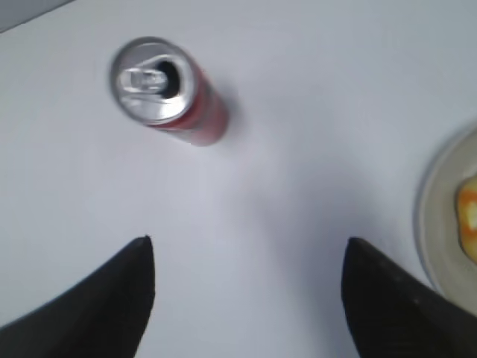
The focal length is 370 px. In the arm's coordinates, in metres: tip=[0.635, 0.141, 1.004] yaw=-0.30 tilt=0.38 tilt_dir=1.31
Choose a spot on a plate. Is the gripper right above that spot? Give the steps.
Plate: at (440, 216)
Spot straight below the gripper: (245, 204)
Error right in the image ≈ 0.164 m
Error up in the image ≈ -0.007 m
Image right, in the arm's axes = (cos(yaw), sin(yaw)) = (cos(-0.30), sin(-0.30)) = (0.955, -0.296)
Image up, in the arm's axes = (-sin(yaw), cos(yaw)) = (0.296, 0.955)
Move = error right · image right + error up · image up = 0.164 · (0.955, -0.296) + (-0.007) · (0.296, 0.955) = (0.155, -0.055) m
New position = tip + move = (0.635, 0.141) + (0.155, -0.055) = (0.790, 0.086) m
Distance to move = √(0.155² + (-0.055)²) = 0.164 m
Lined up (within 0.02 m)? 0.164 ≥ 0.02, so no
